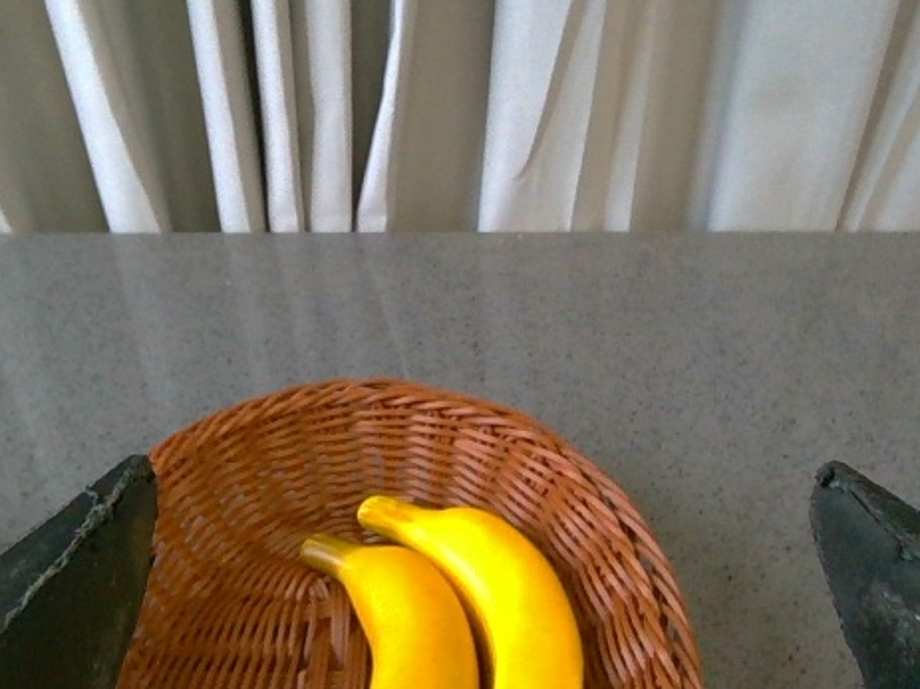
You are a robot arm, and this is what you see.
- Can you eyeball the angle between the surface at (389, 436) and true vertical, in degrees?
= 20
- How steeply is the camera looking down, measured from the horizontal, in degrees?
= 36
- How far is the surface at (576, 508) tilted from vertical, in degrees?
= 27
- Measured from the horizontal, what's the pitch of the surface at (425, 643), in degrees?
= 13
